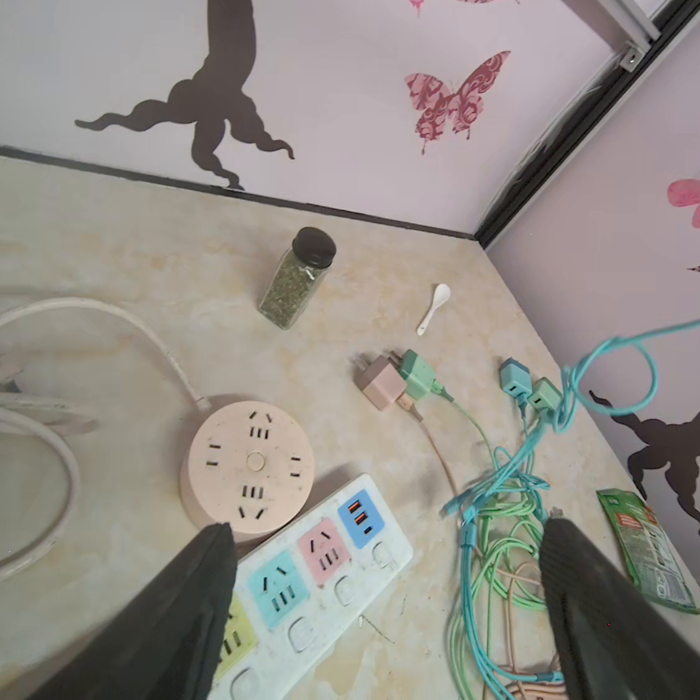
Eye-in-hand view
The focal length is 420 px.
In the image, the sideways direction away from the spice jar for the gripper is right.
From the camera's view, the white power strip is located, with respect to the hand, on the left.
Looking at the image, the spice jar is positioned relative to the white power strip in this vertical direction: up.
